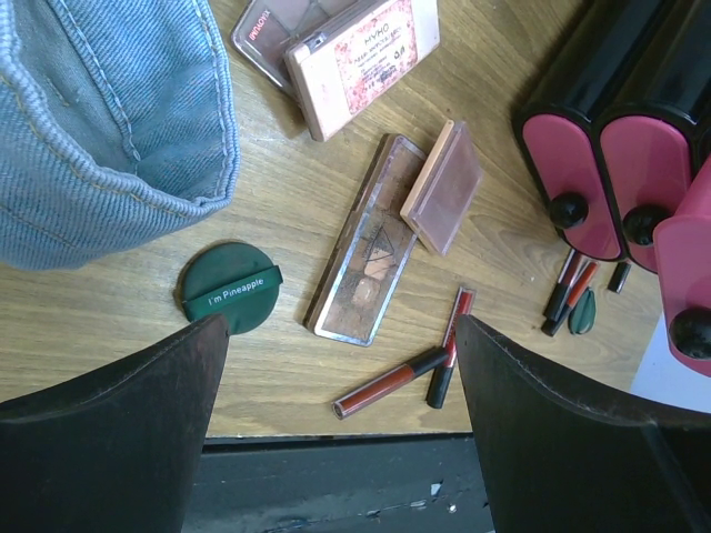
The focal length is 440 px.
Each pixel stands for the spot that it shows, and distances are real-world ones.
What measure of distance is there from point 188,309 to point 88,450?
5.41 inches

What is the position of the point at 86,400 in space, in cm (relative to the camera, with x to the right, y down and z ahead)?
(-5.0, 2.3, 7.9)

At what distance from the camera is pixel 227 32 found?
0.192m

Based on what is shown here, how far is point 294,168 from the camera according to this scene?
0.232 metres

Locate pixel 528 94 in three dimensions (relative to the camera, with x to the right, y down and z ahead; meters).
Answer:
(0.133, -0.138, 0.337)

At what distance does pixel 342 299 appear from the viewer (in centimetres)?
26.5

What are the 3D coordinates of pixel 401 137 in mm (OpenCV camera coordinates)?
(25, -79, 255)

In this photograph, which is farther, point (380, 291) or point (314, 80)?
point (380, 291)

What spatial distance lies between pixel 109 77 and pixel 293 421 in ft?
0.724

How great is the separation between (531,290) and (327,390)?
24.1 centimetres

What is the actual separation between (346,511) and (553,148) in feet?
1.056

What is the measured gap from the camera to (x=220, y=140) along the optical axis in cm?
13.0

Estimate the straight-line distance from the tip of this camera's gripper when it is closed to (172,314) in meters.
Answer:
0.107

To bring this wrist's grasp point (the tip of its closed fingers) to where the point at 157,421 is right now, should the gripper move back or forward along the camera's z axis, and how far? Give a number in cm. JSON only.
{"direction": "back", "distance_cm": 4.9}

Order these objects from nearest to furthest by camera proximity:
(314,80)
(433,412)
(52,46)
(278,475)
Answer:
(52,46)
(314,80)
(278,475)
(433,412)

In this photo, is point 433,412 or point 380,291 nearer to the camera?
point 380,291

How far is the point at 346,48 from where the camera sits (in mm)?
202

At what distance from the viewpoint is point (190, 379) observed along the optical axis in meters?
0.119

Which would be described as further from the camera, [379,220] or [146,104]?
[379,220]

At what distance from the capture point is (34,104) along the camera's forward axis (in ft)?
0.260

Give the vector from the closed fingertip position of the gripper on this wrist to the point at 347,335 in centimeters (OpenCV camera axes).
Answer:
(-0.1, 2.2, 12.6)

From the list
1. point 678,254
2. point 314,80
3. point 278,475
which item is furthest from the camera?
point 278,475

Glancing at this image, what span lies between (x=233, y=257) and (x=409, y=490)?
11.30 inches

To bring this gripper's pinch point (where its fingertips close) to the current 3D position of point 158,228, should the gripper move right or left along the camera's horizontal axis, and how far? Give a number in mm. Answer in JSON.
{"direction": "left", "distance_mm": 44}

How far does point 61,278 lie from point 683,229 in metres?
0.289

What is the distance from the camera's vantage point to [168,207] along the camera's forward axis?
0.102 m

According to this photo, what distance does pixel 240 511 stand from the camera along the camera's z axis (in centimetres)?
27.6
